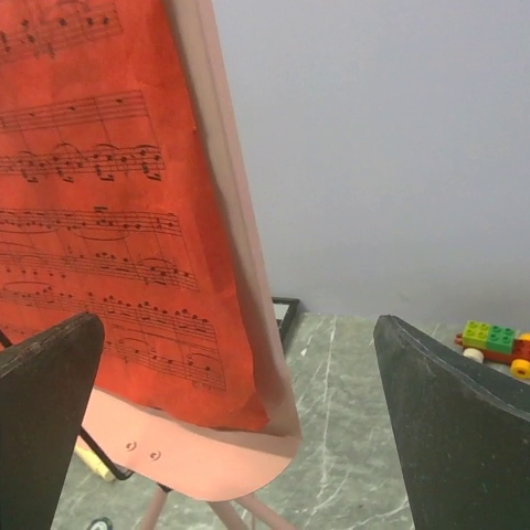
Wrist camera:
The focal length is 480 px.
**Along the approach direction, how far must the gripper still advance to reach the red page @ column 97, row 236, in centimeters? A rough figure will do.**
Measured along the approach axis, the fingertips are short of the red page @ column 97, row 236 by 4 centimeters.

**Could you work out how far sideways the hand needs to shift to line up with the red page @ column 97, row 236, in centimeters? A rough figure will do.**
Lining my fingers up with the red page @ column 97, row 236 takes a sideways move of 5 centimeters to the left.

